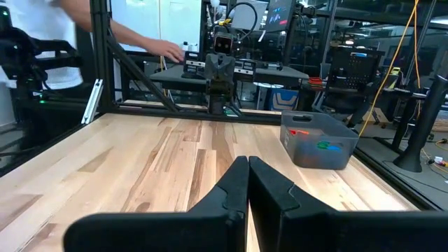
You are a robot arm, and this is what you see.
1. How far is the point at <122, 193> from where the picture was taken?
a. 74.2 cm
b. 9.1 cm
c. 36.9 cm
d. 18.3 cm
c
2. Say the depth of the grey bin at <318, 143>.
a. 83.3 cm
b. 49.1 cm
b
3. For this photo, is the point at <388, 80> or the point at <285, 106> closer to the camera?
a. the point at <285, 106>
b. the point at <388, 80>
b
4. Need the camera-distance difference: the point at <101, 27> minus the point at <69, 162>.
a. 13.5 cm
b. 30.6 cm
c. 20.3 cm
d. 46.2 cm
c
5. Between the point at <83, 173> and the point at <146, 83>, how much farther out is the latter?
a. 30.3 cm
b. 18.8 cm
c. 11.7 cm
a
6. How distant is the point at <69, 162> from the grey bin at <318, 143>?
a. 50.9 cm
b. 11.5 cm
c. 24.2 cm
a
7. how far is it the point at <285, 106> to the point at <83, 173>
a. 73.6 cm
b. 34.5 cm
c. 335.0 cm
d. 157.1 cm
c
